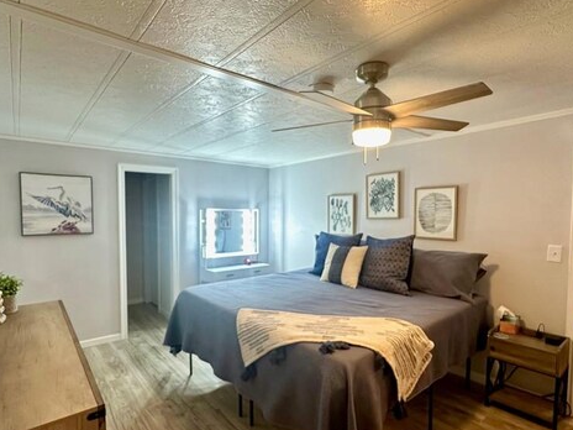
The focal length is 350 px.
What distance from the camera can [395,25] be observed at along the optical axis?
1464 mm

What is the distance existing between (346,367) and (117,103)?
2.22 meters

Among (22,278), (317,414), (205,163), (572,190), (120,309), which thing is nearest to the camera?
(317,414)

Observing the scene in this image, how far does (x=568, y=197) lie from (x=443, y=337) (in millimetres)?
1439

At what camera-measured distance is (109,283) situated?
3.94 m

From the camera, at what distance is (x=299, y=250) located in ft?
16.3

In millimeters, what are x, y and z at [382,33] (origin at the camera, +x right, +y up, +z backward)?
(402, 762, -1531)

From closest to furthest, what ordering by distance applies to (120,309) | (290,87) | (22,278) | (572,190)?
(290,87), (572,190), (22,278), (120,309)

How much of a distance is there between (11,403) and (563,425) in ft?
11.0

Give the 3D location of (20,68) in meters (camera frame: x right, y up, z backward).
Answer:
(-1.41, 0.77, -1.83)

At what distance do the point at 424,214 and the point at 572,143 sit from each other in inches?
48.7

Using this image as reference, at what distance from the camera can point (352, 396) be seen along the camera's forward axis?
1627 millimetres

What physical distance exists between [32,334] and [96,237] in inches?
87.2

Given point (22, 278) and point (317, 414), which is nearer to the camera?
point (317, 414)

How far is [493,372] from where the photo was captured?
119 inches

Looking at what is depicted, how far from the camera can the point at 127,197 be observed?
5.60 meters

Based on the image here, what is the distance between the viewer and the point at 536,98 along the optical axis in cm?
244

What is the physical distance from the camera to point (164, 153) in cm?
431

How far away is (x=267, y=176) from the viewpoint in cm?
547

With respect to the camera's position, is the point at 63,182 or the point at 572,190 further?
the point at 63,182

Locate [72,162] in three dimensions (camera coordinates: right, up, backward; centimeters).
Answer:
(-233, 56, -371)

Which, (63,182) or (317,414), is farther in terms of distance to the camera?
(63,182)

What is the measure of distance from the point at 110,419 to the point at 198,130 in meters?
2.42
